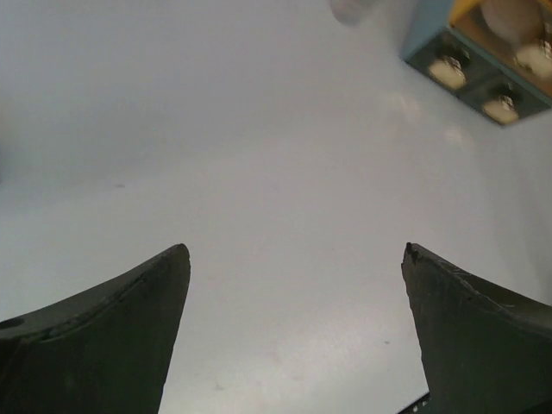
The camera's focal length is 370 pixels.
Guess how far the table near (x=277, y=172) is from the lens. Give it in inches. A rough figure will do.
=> about 14 in
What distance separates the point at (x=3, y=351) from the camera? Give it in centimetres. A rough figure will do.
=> about 6 cm
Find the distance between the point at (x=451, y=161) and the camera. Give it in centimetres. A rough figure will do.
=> about 43 cm
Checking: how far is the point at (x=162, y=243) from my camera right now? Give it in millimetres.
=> about 321 mm
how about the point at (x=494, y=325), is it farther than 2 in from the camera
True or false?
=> true
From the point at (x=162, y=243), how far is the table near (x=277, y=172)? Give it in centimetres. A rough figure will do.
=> about 12 cm
